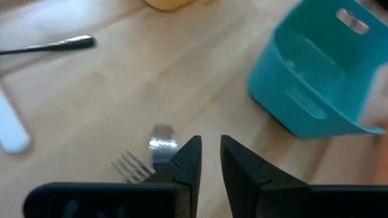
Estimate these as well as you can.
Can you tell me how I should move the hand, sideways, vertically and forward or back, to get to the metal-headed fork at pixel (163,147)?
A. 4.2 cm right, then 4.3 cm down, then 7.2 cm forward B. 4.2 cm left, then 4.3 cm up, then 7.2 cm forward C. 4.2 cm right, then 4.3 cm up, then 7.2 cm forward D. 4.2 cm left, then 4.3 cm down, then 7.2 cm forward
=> D. 4.2 cm left, then 4.3 cm down, then 7.2 cm forward
